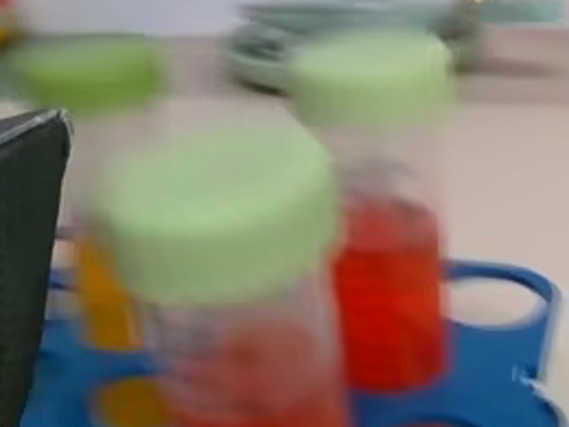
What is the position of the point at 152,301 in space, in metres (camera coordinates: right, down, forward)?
(-0.018, 0.012, 0.118)

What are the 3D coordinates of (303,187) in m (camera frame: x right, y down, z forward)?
(0.003, -0.004, 0.117)

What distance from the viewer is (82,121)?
0.628 feet

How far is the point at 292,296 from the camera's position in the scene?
0.396 feet

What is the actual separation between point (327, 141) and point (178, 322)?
6.5 cm

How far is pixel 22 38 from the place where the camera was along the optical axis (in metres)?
0.831

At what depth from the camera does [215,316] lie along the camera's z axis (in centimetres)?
11.9

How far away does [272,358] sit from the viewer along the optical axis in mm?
125

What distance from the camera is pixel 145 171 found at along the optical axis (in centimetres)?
12.3

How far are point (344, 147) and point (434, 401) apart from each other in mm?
59

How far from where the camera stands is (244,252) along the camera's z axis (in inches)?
4.42

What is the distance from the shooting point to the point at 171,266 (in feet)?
0.362

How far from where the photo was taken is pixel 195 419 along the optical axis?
5.31 inches

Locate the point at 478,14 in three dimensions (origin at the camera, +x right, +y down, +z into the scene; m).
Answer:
(0.121, -0.124, 0.526)

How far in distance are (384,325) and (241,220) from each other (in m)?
0.085
